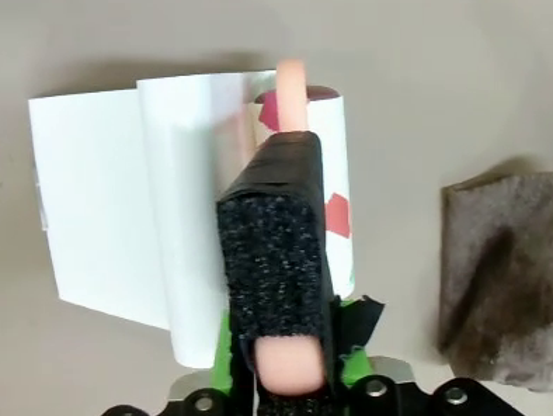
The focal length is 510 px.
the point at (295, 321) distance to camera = 105 mm.
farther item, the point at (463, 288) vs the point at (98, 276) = The point at (463, 288).
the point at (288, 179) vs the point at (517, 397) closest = The point at (288, 179).
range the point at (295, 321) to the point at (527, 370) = 306 mm.
